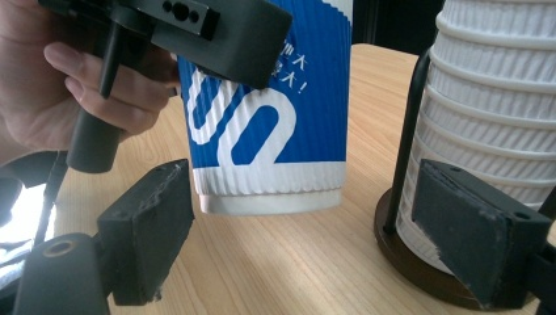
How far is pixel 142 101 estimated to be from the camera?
5.84 inches

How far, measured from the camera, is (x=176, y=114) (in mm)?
418

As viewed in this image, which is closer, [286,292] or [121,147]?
[286,292]

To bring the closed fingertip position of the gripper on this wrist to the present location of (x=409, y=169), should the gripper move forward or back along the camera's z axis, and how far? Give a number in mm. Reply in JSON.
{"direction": "forward", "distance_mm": 56}

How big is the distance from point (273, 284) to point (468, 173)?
14.7cm

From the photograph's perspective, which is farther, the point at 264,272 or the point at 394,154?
the point at 394,154

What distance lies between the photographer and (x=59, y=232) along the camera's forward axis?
0.817ft

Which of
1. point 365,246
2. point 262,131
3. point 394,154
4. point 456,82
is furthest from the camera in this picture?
point 394,154

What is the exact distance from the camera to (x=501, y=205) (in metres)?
0.067

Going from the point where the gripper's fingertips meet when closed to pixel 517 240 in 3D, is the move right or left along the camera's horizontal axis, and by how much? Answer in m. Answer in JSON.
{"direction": "right", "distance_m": 0.043}

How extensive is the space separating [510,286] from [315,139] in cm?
6.0

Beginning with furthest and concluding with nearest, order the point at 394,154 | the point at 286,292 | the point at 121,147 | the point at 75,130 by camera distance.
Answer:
the point at 121,147 → the point at 394,154 → the point at 286,292 → the point at 75,130

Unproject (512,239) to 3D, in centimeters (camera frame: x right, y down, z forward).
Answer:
(5.0, 1.8, 6.1)

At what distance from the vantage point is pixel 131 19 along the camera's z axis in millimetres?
84

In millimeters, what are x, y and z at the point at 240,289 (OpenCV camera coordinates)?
(-25, 89, 190)

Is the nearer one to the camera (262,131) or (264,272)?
(262,131)

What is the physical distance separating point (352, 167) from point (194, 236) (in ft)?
0.525

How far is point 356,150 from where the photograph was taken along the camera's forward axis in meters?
0.306

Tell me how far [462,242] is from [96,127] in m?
0.166

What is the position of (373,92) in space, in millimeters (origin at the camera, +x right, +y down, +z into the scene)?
(140, -94, 415)

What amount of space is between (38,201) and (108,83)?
268 mm

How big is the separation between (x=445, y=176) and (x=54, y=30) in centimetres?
17.0

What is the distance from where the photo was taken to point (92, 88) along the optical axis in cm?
13.6

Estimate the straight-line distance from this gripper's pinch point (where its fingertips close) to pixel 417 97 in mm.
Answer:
79

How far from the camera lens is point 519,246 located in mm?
61

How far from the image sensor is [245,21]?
0.242 feet

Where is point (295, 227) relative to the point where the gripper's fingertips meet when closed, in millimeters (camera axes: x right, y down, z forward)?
(6, 50, 116)
